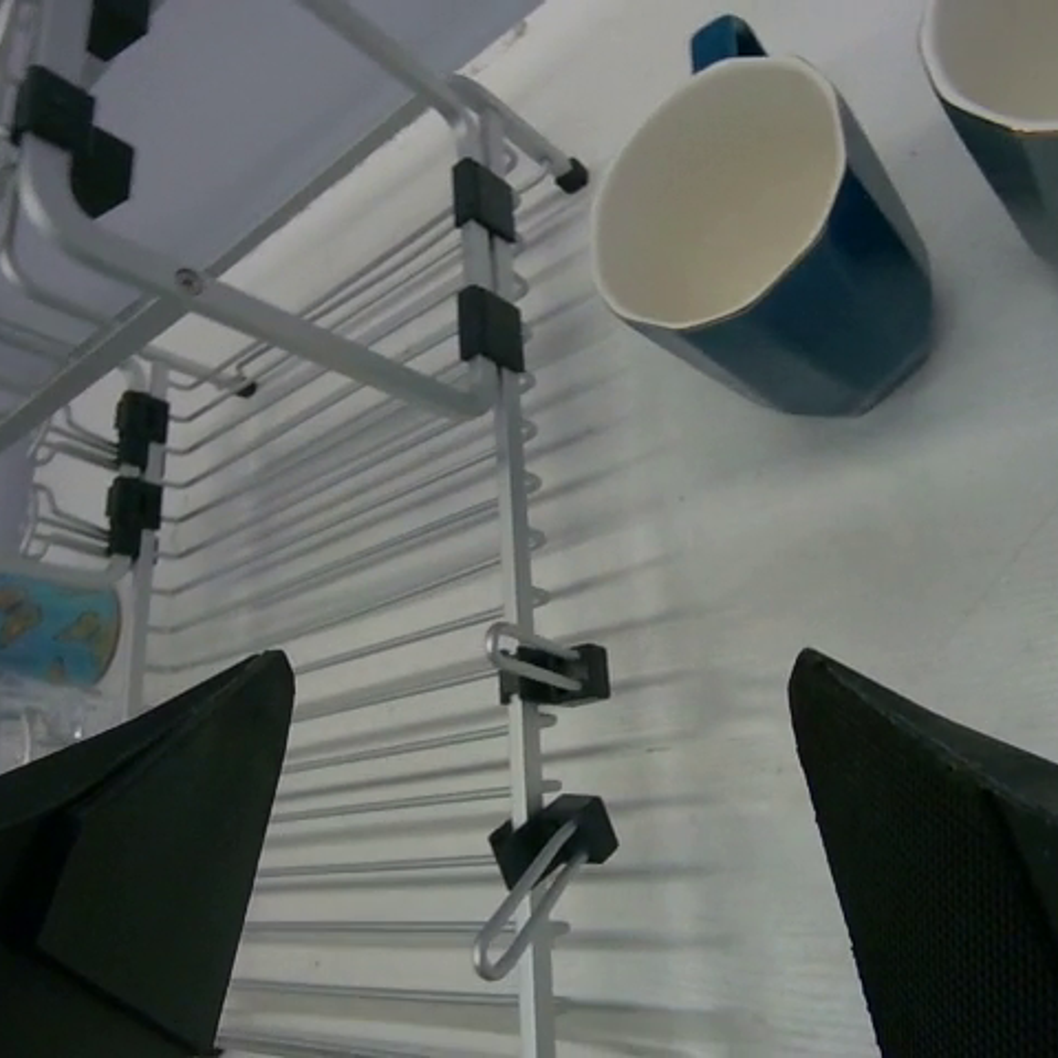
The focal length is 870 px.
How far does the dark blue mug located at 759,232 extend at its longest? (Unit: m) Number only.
0.119
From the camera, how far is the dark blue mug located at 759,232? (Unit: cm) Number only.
23.4
